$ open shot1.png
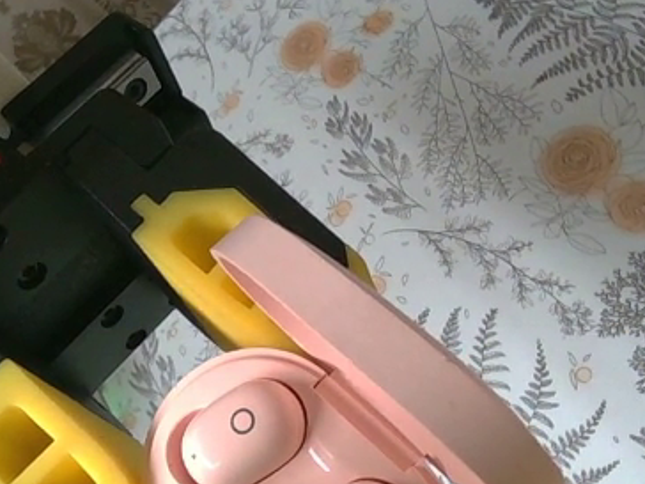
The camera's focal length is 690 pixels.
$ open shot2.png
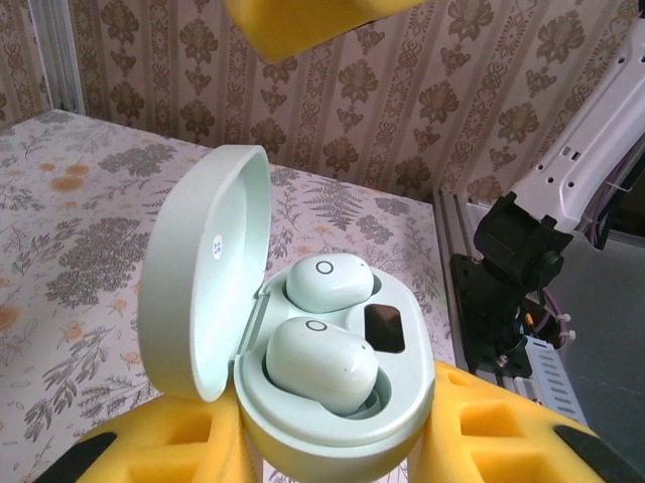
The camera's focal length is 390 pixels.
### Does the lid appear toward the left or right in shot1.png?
right

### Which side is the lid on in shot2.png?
left

